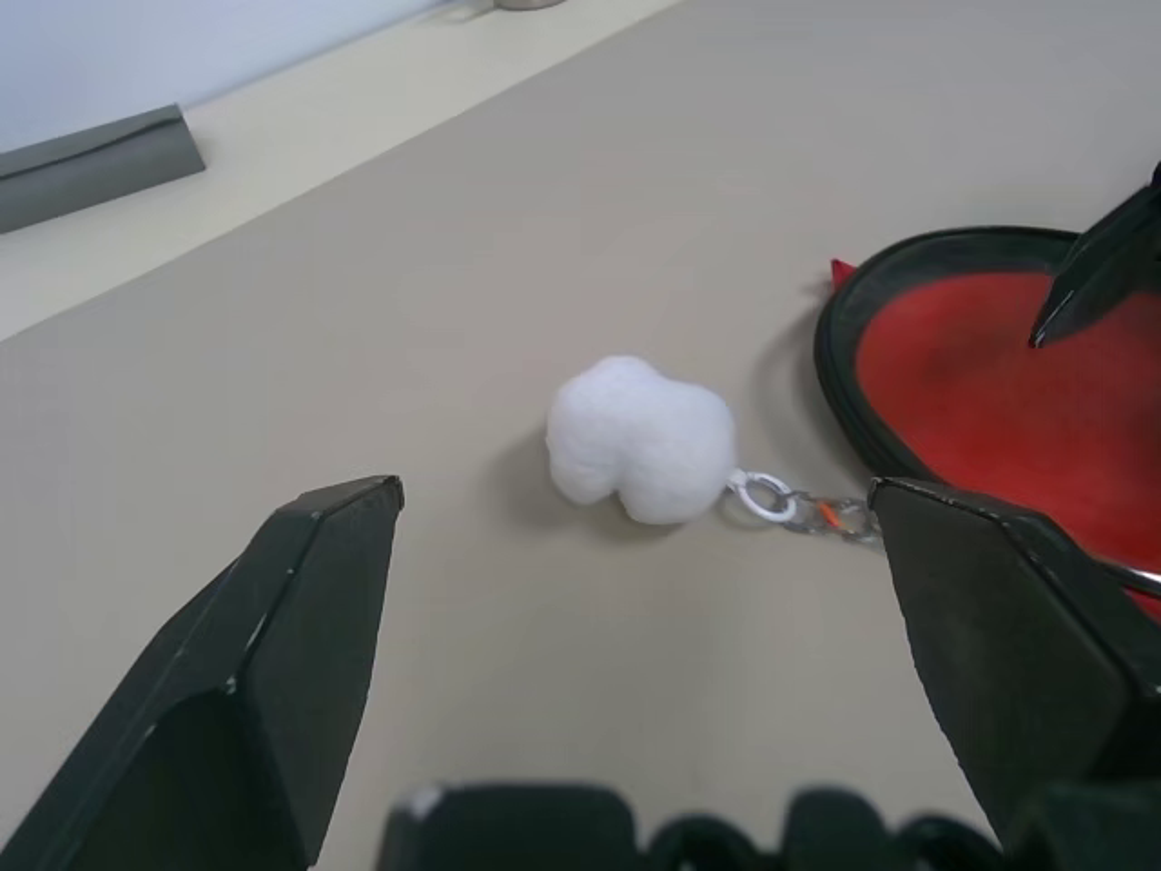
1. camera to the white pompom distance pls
Maybe 22.9 centimeters.
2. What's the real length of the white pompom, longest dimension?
Around 6.3 centimeters, longest side.
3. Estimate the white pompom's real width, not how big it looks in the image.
roughly 4.4 centimeters
